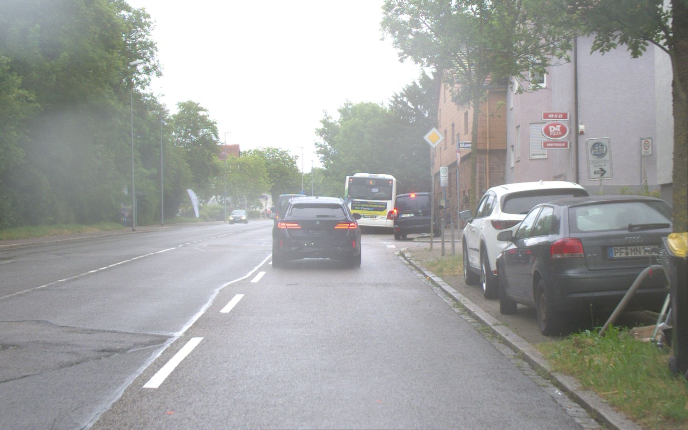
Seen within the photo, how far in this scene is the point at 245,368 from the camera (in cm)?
1028

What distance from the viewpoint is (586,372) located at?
9.95 m

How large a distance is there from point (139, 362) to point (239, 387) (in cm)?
145

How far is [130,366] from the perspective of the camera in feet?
34.3

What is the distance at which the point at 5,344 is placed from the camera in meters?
11.6

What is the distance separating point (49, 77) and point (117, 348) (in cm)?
4541

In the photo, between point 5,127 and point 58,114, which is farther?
point 58,114

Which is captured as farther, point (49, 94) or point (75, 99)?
point (75, 99)

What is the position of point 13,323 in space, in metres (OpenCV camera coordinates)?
(-3.58, 1.22, 13.38)

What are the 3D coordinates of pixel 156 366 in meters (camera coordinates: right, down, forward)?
(-1.58, 1.32, 10.50)

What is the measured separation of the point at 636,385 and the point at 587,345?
2064mm

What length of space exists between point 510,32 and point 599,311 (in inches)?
503

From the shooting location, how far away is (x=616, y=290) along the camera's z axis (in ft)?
40.4

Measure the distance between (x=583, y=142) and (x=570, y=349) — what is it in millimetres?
34298

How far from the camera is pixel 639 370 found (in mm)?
9271

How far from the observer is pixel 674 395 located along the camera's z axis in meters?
8.31

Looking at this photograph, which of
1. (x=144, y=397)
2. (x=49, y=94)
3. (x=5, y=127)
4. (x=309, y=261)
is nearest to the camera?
(x=144, y=397)

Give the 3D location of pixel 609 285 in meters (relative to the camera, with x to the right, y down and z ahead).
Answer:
(2.69, 0.75, 12.33)

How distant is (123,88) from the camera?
61.8 meters

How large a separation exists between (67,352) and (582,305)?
509 centimetres

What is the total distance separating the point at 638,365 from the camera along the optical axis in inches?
370

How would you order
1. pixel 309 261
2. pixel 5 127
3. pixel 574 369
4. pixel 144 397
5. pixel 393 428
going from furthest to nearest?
pixel 5 127 → pixel 309 261 → pixel 574 369 → pixel 144 397 → pixel 393 428

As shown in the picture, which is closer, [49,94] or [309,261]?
[309,261]
